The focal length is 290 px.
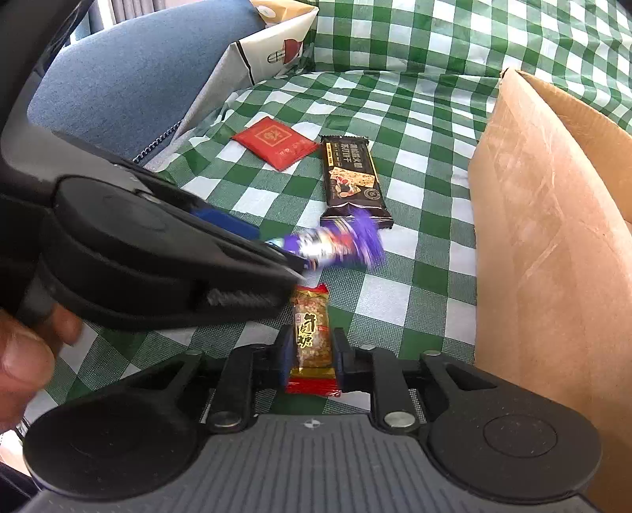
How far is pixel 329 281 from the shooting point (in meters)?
0.200

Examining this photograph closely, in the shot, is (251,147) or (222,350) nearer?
(222,350)

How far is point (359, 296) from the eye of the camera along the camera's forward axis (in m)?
0.195

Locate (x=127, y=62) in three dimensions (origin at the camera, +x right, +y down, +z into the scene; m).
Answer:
(-0.169, -0.184, 0.181)

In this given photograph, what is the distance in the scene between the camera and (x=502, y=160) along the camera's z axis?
0.185 m

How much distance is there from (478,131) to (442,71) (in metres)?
0.123

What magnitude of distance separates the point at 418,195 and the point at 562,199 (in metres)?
0.161

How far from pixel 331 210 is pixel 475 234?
0.417 feet

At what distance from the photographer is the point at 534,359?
10.0 cm

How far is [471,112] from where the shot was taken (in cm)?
36.4

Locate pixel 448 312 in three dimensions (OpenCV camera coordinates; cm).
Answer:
(9.4, 3.3, 18.9)

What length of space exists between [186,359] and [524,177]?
0.659ft

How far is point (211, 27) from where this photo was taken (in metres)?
0.259

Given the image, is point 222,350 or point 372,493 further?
point 222,350

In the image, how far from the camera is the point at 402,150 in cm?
29.4

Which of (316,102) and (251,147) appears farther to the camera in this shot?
(316,102)

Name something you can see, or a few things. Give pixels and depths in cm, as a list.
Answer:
- small gold-and-red candy bar [310, 336]: 13.5 cm

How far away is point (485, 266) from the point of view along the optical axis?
192 mm
